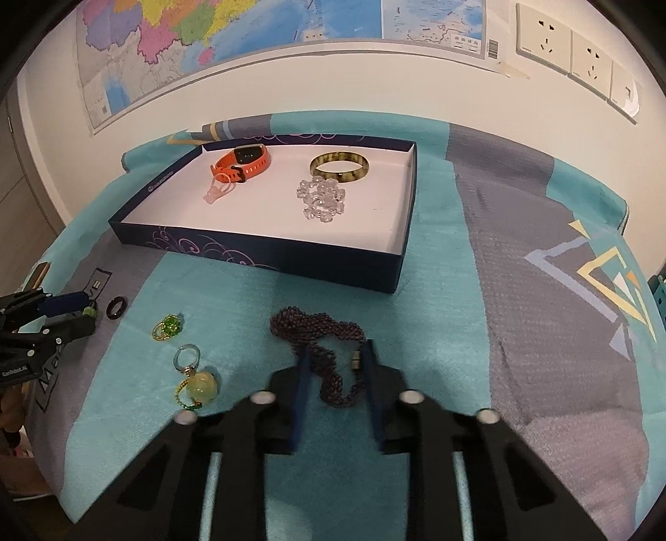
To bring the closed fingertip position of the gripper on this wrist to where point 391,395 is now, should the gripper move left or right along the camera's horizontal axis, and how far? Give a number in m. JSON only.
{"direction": "right", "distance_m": 0.019}

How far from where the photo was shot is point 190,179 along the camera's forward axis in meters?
0.27

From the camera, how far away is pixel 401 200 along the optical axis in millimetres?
212

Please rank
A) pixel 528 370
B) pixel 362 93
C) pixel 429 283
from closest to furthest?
pixel 528 370 → pixel 429 283 → pixel 362 93

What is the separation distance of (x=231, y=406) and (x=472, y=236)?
0.20 metres

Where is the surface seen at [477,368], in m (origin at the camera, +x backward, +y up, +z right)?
(-0.116, -0.043, 0.076)

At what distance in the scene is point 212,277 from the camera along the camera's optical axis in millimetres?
169

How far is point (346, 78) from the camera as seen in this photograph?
0.853 feet

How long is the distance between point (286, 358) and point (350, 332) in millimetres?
37

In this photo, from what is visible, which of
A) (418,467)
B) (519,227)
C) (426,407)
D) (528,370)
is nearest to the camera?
(418,467)

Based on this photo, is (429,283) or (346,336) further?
(429,283)

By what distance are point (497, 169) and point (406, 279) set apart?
270mm

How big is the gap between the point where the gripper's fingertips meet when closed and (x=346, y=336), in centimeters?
1.2

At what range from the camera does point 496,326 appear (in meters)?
0.13

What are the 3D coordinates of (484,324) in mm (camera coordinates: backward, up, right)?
(-132, -22, 89)

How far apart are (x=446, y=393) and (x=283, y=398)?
80mm

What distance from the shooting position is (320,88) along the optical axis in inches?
10.99

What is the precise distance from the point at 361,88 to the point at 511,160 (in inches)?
9.03

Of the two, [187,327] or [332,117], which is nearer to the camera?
[187,327]

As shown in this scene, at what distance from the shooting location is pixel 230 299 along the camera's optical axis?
156mm

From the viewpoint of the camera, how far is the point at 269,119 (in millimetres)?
314

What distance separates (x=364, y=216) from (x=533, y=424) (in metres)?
0.19

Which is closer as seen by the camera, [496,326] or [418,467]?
[418,467]

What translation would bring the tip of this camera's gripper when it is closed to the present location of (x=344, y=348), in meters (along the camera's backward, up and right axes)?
(-0.001, 0.005, 0.004)

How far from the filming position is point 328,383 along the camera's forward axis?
0.385ft

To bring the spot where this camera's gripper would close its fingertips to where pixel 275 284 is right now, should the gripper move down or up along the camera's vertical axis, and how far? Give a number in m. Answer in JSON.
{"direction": "up", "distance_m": 0.039}

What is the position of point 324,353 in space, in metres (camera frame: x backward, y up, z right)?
(-0.126, -0.033, -0.005)
